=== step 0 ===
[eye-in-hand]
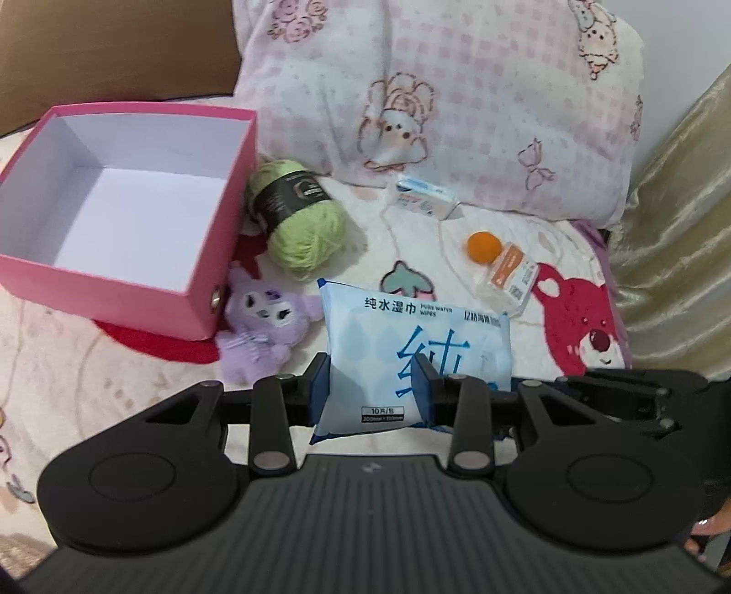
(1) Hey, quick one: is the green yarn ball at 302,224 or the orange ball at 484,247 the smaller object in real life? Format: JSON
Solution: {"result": "orange ball"}
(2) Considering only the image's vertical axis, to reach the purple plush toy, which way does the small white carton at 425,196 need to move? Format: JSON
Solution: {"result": "down"}
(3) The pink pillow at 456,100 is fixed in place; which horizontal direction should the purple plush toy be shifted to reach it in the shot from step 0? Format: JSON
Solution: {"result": "right"}
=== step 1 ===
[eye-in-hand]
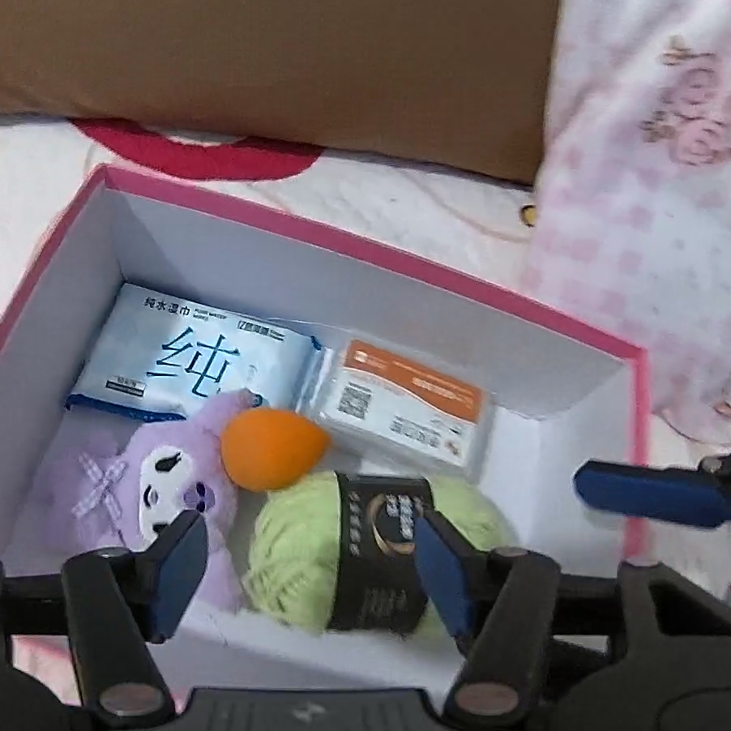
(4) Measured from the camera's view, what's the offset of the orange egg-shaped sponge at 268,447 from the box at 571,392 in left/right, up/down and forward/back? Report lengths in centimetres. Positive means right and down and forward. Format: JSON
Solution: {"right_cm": -16.6, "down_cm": 2.3, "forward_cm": -4.6}
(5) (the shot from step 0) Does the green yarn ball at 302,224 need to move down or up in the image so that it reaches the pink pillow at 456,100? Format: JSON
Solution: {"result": "up"}
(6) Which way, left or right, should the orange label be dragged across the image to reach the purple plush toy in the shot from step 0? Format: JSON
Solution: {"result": "left"}
